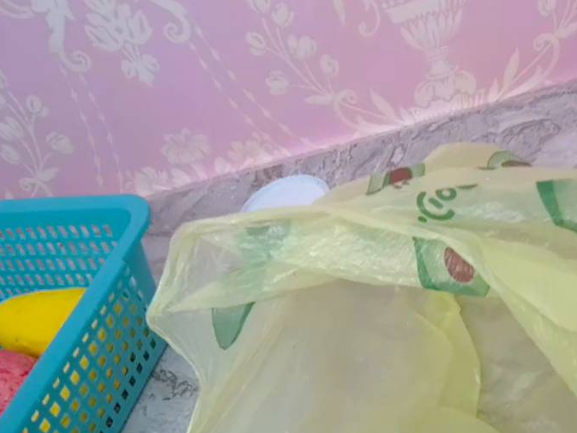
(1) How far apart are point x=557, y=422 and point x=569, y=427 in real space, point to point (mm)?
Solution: 8 mm
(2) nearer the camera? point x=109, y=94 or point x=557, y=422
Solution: point x=557, y=422
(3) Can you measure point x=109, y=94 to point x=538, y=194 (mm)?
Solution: 489 mm
